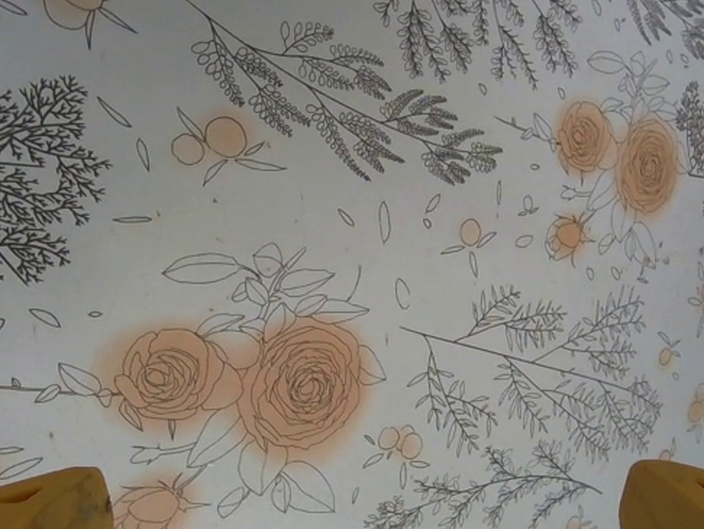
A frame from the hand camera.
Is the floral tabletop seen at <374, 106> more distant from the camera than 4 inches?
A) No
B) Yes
B) Yes
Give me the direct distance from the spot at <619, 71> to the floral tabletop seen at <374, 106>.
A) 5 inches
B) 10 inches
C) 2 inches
A) 5 inches
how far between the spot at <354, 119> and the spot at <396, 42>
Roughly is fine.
1 inch
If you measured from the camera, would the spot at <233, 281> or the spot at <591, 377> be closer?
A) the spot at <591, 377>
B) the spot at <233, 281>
B) the spot at <233, 281>
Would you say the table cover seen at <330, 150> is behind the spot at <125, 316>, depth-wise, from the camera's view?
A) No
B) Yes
B) Yes
